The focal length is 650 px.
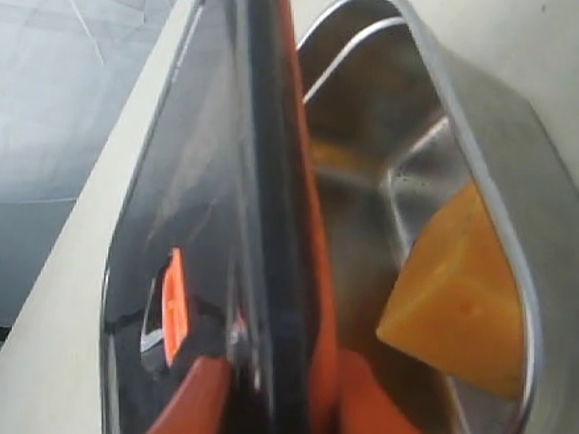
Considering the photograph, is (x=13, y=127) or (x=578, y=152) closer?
(x=578, y=152)

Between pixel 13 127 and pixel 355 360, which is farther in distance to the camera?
pixel 13 127

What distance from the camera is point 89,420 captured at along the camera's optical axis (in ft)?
1.676

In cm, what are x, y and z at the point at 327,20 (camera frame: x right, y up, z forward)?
(1.1, 5.9, 19.7)

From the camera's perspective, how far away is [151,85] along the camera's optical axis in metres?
0.557

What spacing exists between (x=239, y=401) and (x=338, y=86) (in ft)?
0.474

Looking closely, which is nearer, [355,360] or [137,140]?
[355,360]

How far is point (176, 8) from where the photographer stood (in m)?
0.544

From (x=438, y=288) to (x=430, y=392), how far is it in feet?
0.167

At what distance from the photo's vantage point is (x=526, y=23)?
0.713ft

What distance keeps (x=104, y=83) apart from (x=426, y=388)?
0.567m

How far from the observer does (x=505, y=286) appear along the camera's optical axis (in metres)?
0.172

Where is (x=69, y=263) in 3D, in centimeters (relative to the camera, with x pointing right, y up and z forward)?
(-23.1, -4.8, 67.7)

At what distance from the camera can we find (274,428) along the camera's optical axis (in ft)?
0.271

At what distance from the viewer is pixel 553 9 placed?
0.210 meters

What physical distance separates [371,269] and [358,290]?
0.43 inches

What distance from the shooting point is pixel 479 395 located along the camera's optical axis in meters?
0.202

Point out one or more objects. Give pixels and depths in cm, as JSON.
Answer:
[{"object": "cheese", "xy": [463, 290], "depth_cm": 17.3}]
